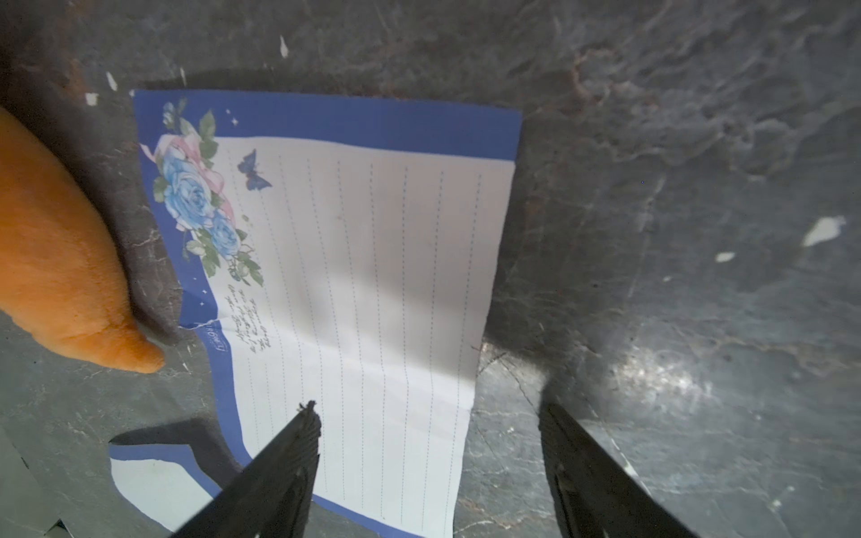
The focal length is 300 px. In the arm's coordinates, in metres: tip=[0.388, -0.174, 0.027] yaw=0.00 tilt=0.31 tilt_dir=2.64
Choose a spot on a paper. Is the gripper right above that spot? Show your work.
Paper: at (327, 206)
Where the gripper would land: (438, 401)
Gap right in the picture ≈ -0.034 m
Gap up in the picture ≈ 0.063 m
Picture right, in the arm's axes = (cos(yaw), sin(yaw)) = (cos(0.00), sin(0.00)) = (1.000, 0.000)
Picture up, in the arm's axes = (-sin(yaw), cos(yaw)) = (0.000, 1.000)
Move = gap right · picture right + gap up · picture up = -0.034 · (1.000, 0.000) + 0.063 · (0.000, 1.000) = (-0.034, 0.063) m
New position = tip + move = (0.388, -0.174) + (-0.034, 0.063) = (0.354, -0.111) m
Distance to move = √((-0.034)² + 0.063²) = 0.072 m
Lined up (within 0.02 m)? 0.072 ≥ 0.02, so no
